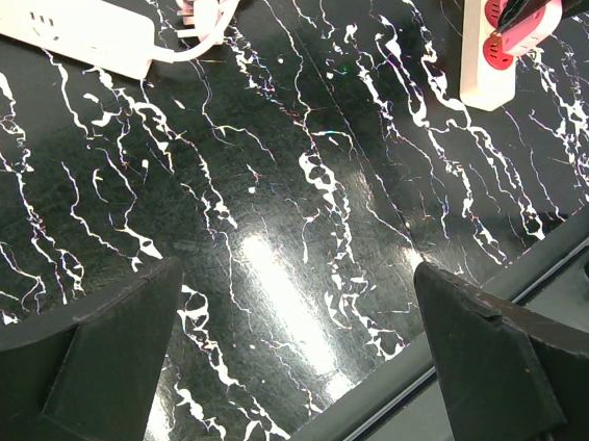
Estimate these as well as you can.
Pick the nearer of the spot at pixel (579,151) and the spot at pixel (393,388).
The spot at pixel (393,388)
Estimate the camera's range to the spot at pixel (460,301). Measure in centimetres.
10.8 centimetres
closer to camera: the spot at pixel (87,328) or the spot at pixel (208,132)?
The spot at pixel (87,328)
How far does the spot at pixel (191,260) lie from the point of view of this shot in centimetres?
33.6 centimetres
